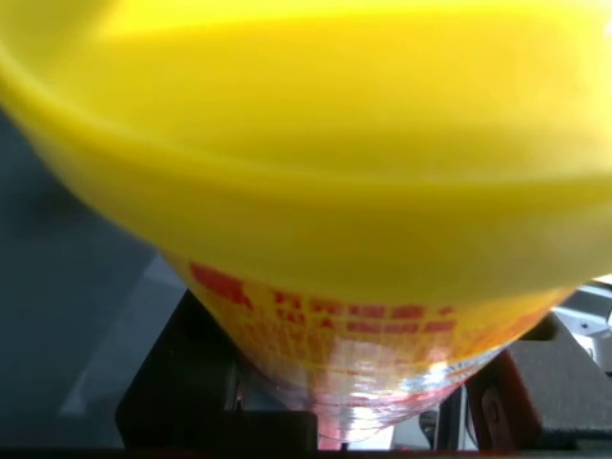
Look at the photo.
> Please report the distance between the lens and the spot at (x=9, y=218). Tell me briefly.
From the viewpoint of this photo, the spot at (x=9, y=218) is 0.255 meters away.
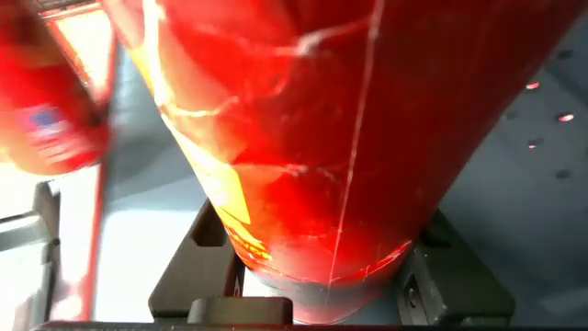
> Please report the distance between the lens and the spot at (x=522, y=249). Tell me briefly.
From the viewpoint of this photo, the spot at (x=522, y=249) is 0.179 meters away.
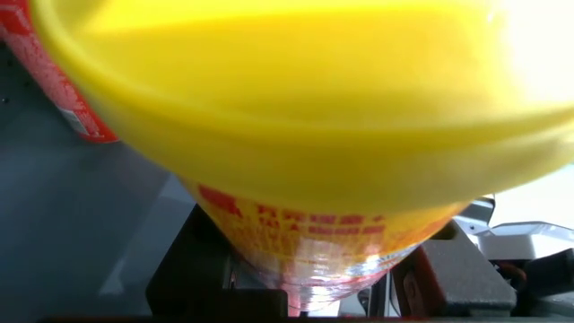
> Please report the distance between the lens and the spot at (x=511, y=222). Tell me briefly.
From the viewpoint of this photo, the spot at (x=511, y=222) is 0.449 meters away.
